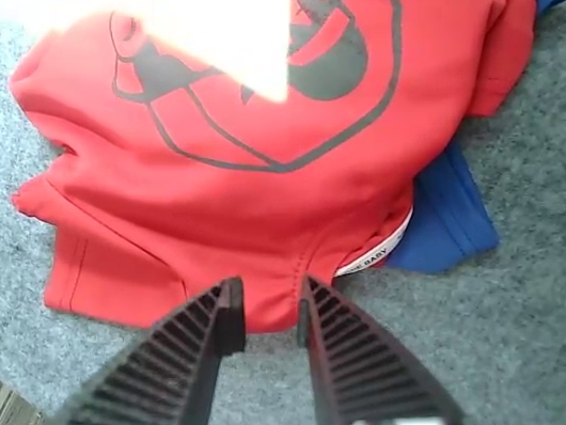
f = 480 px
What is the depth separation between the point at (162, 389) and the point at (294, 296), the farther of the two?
approximately 0.143 metres
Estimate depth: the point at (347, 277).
approximately 0.255 metres
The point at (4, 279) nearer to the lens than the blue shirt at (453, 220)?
no
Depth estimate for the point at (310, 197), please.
approximately 0.202 metres
